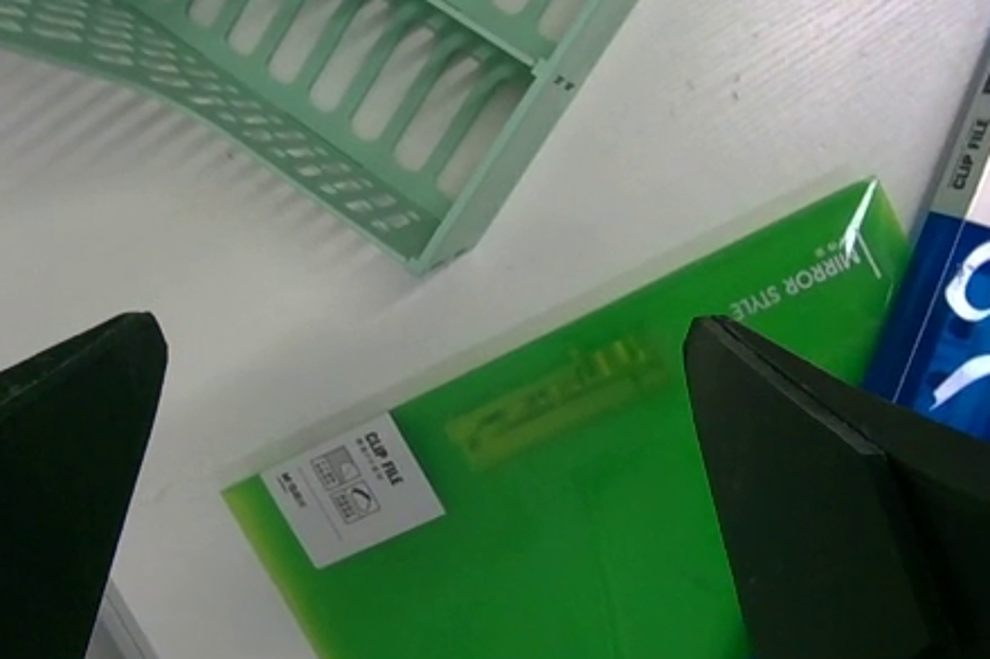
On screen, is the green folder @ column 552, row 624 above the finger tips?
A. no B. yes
A.
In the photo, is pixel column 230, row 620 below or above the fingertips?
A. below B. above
A.
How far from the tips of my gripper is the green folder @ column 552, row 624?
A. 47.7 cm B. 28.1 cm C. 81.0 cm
B.
